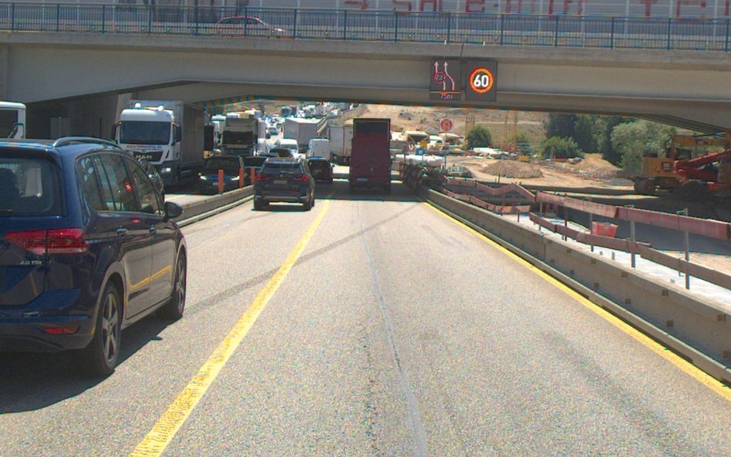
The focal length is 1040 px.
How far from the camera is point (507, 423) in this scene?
6453mm

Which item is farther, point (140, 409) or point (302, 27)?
point (302, 27)

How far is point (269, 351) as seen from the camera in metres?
8.69

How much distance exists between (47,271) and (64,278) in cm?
17

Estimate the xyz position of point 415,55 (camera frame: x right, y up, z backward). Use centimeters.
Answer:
(220, 718, -4521)

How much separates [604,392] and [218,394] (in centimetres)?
266

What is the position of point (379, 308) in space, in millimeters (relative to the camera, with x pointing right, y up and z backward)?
(151, -815, -11235)

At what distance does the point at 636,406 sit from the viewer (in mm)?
6823

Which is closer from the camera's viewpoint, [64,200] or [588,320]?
[64,200]

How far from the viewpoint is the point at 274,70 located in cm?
4822

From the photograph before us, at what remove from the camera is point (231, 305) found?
1139 cm

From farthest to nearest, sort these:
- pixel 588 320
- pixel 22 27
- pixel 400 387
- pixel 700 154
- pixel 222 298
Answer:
1. pixel 700 154
2. pixel 22 27
3. pixel 222 298
4. pixel 588 320
5. pixel 400 387

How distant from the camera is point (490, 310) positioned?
1124 cm

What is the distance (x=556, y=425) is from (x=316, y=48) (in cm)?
4081

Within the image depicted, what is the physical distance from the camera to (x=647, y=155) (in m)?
70.4

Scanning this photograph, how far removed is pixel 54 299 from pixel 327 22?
54.3 m

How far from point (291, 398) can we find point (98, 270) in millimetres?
1534

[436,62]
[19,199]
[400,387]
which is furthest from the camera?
[436,62]

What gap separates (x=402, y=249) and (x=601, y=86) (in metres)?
28.3

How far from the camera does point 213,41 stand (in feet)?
154

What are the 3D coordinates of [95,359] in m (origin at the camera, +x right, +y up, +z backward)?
(-1.98, -0.92, -7.81)

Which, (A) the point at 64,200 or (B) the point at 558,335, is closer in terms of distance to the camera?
(A) the point at 64,200

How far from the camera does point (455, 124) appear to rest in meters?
44.0
